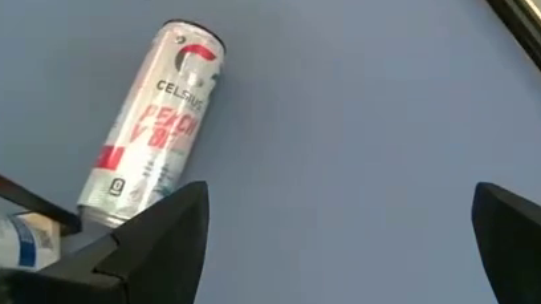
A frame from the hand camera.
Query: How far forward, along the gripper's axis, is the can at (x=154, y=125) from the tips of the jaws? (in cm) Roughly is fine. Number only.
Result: 18
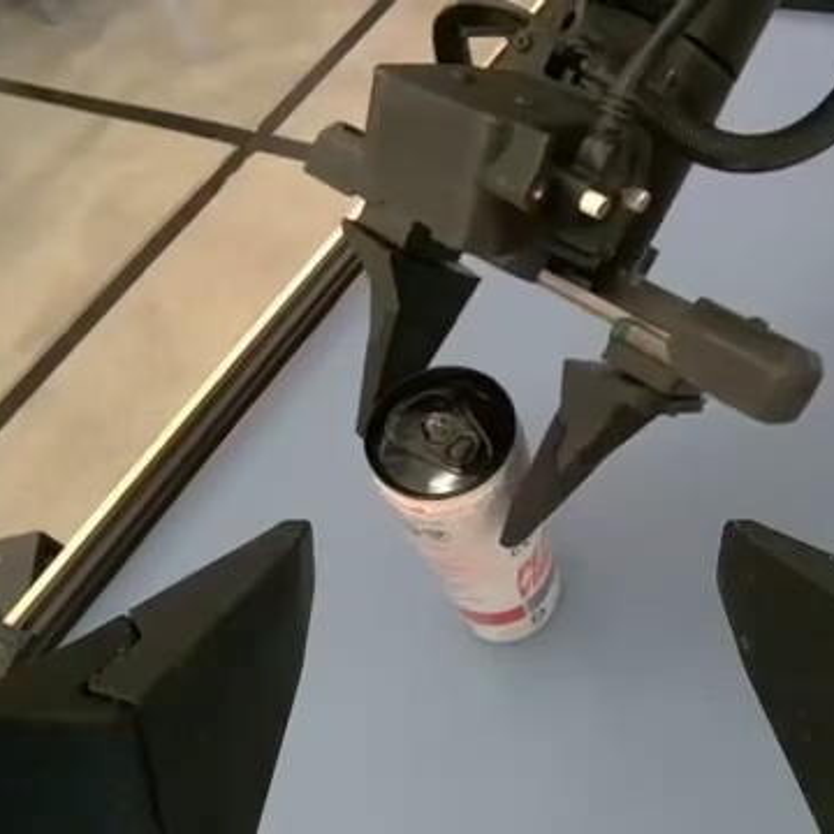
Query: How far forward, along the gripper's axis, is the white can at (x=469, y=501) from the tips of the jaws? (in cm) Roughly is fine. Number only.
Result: 14
